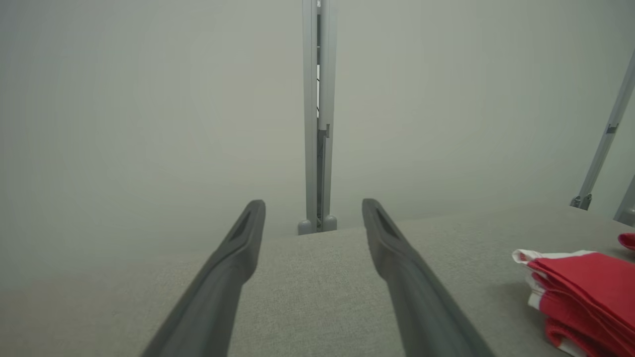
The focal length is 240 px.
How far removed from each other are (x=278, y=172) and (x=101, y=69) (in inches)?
16.44

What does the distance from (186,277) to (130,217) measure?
0.413 metres

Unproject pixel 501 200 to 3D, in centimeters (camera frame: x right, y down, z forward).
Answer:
(63.9, 4.0, 82.8)

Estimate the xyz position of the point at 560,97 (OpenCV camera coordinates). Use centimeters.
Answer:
(75.2, -28.0, 71.6)

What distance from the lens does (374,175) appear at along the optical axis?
2.290ft

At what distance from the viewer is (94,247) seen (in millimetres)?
596

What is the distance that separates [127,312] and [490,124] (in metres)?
0.905

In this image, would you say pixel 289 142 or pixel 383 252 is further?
pixel 289 142

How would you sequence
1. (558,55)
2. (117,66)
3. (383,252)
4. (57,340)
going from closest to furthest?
(383,252) → (57,340) → (117,66) → (558,55)

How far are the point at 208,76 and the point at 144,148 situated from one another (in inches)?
8.61

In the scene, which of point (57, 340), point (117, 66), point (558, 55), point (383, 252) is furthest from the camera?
point (558, 55)

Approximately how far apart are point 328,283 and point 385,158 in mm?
482

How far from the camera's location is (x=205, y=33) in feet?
1.589

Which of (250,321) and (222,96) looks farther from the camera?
(222,96)

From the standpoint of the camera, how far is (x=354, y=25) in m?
0.542

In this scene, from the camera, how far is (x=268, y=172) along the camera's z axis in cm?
62.2

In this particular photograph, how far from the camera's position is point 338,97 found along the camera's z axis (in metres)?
0.597

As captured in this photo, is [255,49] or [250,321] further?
[255,49]

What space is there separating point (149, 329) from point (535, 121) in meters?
1.038

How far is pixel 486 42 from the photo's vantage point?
0.612 m

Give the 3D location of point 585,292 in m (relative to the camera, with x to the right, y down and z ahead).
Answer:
(0.222, 0.086, 0.188)

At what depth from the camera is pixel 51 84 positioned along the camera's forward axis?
454mm

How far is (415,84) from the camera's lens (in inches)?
24.39
